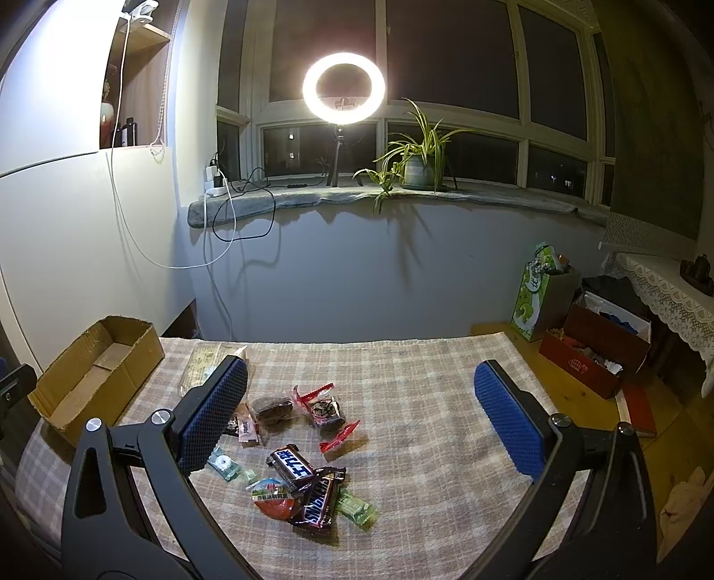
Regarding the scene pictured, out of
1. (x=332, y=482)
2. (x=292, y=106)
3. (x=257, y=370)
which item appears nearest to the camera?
(x=332, y=482)

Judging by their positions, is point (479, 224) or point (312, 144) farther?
point (312, 144)

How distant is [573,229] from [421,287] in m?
0.62

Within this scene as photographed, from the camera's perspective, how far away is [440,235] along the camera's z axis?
776mm

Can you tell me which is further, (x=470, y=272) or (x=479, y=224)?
(x=470, y=272)

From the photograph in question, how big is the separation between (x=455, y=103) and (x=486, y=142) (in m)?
0.30

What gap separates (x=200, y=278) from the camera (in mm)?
813

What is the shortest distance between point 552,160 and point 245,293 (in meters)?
1.91

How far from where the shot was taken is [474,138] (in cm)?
134.7

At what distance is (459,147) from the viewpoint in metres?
1.37

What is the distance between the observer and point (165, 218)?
652 millimetres

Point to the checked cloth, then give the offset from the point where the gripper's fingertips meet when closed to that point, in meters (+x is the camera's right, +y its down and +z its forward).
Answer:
[424, 402], offset (0.083, 0.118, 0.192)

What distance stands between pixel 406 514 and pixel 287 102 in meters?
1.61

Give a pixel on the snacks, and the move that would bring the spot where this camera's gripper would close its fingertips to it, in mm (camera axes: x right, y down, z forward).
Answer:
(304, 464), offset (-52, 133, 81)

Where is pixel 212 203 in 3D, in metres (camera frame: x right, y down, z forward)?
(-0.433, -0.231, 0.709)

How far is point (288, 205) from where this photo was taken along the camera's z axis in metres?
0.72

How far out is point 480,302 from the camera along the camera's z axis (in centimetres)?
86.4

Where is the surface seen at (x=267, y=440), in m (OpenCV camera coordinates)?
(-0.105, 0.183, 0.266)

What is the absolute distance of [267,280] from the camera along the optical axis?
2.696ft
